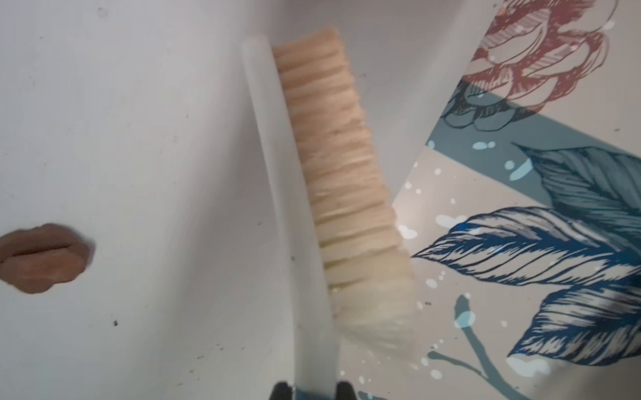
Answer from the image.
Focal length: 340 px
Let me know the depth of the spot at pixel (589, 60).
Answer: Depth: 38.3 centimetres.
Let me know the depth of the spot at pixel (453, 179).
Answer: Depth: 46.0 centimetres.
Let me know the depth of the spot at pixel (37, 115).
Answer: Depth: 15.2 centimetres.
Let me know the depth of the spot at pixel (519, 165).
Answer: Depth: 42.1 centimetres.
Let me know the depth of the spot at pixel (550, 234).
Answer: Depth: 40.4 centimetres.
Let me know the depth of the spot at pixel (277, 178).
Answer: Depth: 8.9 centimetres.
